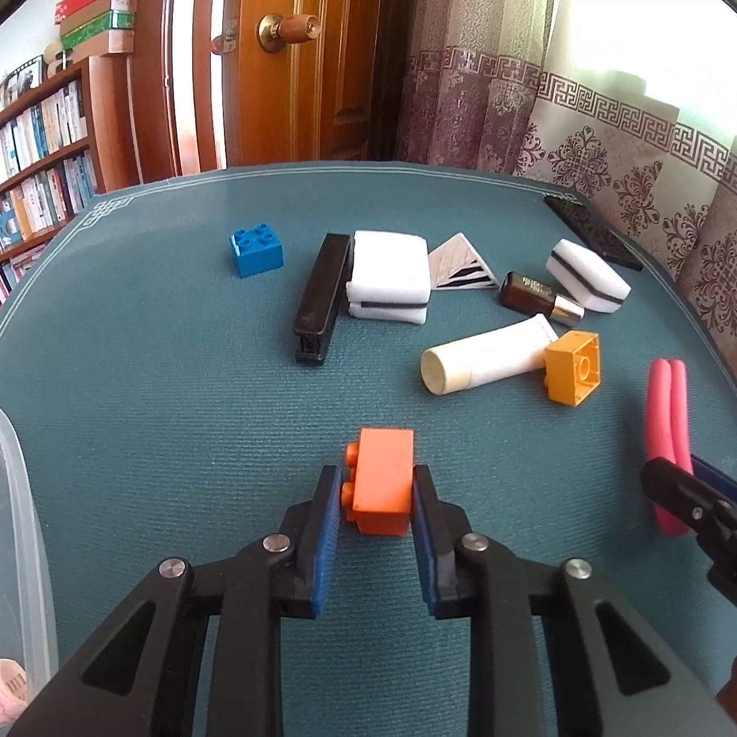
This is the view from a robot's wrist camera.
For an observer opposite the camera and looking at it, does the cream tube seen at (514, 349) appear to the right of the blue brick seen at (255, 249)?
no
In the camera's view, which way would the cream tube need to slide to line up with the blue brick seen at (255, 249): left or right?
left
